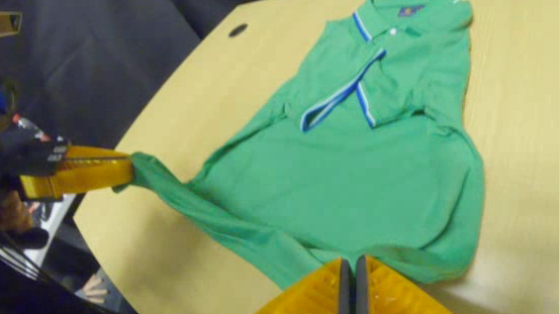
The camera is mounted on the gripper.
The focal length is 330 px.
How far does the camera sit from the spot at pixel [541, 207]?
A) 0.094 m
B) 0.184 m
B
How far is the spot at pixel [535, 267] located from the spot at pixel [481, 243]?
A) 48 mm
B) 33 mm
A
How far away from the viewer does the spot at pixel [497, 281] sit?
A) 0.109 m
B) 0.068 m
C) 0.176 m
C
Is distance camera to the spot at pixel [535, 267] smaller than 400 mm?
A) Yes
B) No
A
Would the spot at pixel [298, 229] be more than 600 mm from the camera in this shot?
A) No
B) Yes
A
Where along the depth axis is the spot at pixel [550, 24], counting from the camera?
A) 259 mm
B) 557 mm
A
